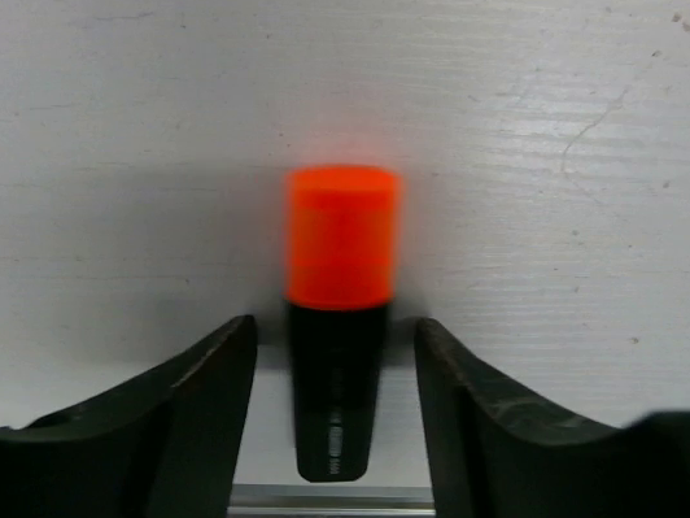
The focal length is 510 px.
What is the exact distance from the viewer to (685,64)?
0.373 ft

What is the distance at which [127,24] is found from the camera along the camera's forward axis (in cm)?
11.3

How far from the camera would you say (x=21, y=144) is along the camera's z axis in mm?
127

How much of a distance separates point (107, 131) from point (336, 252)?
0.208 feet

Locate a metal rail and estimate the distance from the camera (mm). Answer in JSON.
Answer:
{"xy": [337, 501], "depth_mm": 212}

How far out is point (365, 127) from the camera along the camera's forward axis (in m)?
0.12

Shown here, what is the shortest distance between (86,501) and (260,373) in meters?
0.10

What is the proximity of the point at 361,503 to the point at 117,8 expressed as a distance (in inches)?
7.65

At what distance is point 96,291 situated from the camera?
148 mm

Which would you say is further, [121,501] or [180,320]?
[180,320]

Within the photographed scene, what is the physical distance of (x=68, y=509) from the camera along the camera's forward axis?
2.22 inches

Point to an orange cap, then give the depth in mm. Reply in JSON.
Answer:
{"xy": [343, 247], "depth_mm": 122}

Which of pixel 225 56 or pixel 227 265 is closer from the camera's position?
pixel 225 56

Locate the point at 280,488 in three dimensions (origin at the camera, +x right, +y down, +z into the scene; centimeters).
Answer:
(-2.6, 9.3, 20.4)

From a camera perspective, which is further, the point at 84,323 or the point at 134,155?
the point at 84,323

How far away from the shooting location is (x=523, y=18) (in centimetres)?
11.0

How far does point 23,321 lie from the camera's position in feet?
0.51

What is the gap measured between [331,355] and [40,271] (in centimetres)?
8.6

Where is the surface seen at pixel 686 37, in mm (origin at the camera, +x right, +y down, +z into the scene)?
(75, -49, 111)
